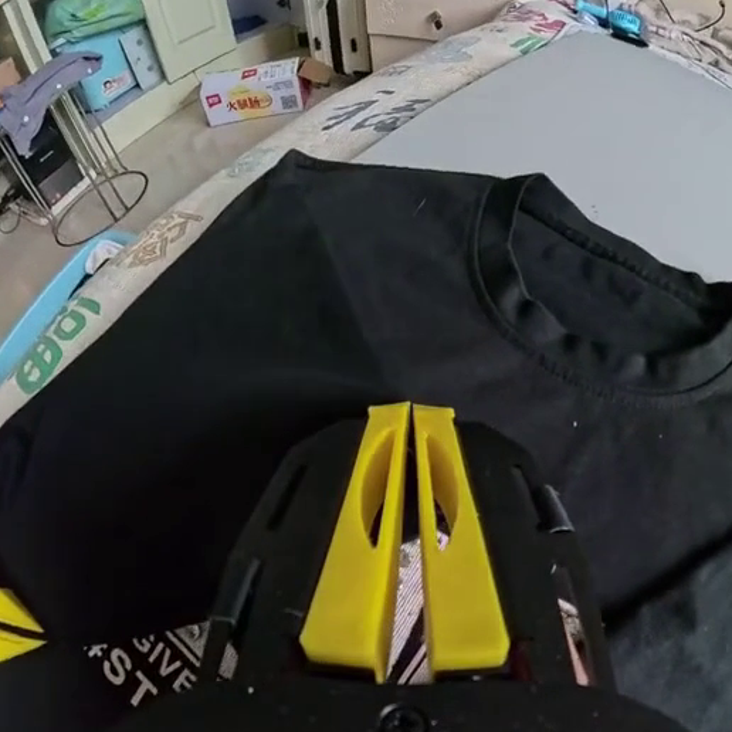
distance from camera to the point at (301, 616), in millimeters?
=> Maybe 60 millimeters.
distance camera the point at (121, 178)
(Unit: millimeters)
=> Its depth is about 1292 millimeters.
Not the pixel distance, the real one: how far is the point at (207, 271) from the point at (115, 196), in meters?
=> It comes to 1.384 meters.
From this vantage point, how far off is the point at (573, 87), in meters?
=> Close to 0.386 meters.
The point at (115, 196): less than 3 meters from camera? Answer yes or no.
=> yes
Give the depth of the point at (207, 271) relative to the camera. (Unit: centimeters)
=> It's 24.1 centimeters away.
